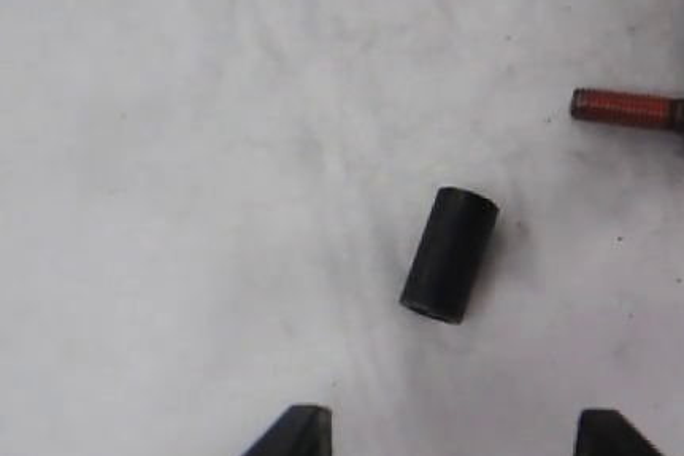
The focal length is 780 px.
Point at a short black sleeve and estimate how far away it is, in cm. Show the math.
Location: (453, 255)
Edges: (429, 316), (472, 193)
Size in pixels = sqrt((472 - 429)^2 + (316 - 193)^2) = 130 px
True size: about 3.4 cm
Depth = focal length * true size / size in pixels = 780 * 3.4 / 130 = 20.4 cm
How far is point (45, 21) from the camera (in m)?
0.221
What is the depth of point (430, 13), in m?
0.228
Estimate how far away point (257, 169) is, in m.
0.218
